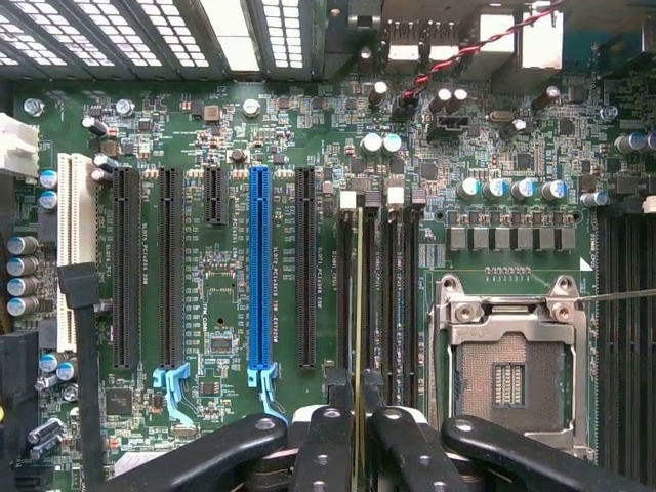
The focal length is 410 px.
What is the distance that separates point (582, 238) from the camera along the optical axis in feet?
0.635

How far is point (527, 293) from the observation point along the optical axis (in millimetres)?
192

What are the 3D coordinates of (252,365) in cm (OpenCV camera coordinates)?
(-3.3, 5.1, 17.9)

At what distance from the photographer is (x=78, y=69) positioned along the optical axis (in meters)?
0.176

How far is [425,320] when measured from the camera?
190 millimetres

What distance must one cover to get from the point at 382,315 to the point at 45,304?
15.8 centimetres

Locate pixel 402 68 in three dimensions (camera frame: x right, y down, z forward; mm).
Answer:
(35, -84, 184)

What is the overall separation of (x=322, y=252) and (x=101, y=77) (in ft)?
0.429

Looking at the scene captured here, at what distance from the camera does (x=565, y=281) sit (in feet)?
0.633

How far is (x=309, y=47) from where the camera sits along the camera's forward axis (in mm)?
160

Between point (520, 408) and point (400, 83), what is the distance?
0.164 metres

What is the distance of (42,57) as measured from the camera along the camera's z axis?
16.7 cm

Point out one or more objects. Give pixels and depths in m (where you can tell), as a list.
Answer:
- open CPU socket (510, 370): 0.190 m
- ram (360, 309)

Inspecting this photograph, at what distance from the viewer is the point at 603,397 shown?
0.631 feet

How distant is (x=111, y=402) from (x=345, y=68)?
192 mm
